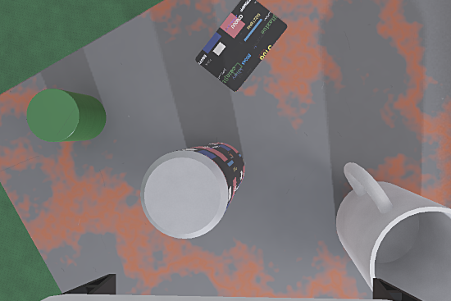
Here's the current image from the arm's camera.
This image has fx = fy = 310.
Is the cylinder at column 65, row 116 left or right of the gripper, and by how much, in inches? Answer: 6.6 in left
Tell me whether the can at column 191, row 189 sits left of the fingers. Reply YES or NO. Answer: YES
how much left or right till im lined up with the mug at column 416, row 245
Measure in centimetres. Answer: 15.4 cm right
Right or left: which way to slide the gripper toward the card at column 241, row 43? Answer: left
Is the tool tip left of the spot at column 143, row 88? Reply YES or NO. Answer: NO
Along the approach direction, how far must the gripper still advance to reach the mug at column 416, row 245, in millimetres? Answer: 181 mm
